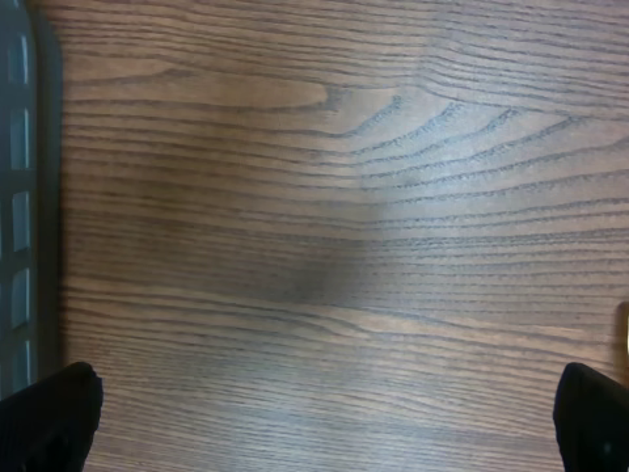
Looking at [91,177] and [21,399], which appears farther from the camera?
[91,177]

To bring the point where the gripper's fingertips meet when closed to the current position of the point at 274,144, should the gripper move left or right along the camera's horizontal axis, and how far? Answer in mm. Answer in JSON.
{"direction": "left", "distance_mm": 23}

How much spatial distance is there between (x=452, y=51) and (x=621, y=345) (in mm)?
200

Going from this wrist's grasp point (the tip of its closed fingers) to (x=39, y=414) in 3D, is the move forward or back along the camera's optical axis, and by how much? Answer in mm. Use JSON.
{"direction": "back", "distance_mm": 20}

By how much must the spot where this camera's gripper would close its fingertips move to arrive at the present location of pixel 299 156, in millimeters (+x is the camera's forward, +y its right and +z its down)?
(141, -9, -78)

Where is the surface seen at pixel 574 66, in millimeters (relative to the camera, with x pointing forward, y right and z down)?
(224, 140, -91)

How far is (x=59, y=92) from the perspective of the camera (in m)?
0.23

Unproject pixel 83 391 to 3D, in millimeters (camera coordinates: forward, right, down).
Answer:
(88, -48, 32)

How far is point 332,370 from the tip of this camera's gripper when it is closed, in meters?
0.17

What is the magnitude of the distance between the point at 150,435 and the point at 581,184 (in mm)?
299

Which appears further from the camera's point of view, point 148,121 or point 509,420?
point 509,420

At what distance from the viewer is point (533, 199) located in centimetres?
23.7

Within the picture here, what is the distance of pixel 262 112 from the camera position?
9.17 inches

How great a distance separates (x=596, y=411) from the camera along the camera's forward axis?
0.242 ft

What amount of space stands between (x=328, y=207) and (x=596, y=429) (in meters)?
0.18

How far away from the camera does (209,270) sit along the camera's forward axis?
0.815 ft

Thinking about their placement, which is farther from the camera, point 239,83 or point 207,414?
point 207,414

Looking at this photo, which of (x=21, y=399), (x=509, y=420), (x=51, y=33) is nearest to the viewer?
(x=21, y=399)

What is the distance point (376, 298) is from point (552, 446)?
164 mm

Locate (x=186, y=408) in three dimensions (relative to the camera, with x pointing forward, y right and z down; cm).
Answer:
(26.4, -7.9, 10.7)

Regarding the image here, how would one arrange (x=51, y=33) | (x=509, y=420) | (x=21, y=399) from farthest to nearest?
(x=509, y=420)
(x=51, y=33)
(x=21, y=399)

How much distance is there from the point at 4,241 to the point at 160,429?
0.494ft

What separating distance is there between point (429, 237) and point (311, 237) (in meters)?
0.07

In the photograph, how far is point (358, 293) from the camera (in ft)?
0.82

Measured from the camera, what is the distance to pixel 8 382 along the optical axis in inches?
7.61

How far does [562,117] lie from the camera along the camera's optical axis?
0.751 feet

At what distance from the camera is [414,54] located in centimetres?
22.6
